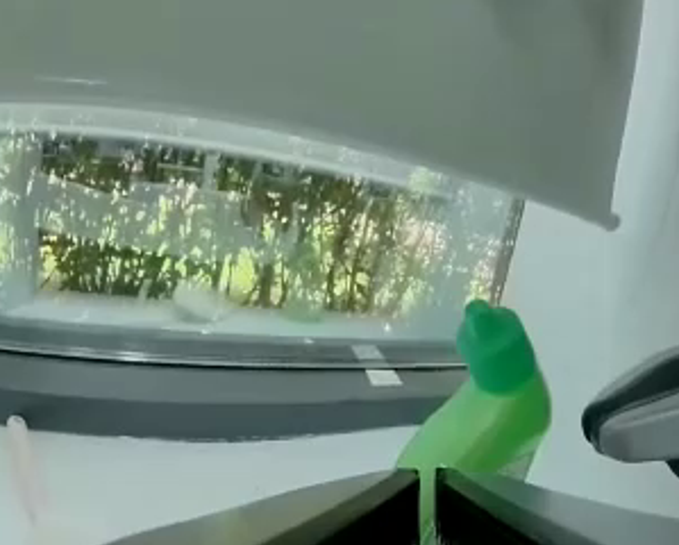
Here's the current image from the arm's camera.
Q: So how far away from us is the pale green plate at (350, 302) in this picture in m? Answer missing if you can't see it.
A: missing
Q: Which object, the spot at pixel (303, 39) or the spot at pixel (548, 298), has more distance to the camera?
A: The spot at pixel (548, 298).
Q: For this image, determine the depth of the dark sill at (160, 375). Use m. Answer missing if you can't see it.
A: Around 0.394 meters.
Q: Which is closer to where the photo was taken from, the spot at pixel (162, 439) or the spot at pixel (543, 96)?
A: The spot at pixel (543, 96).
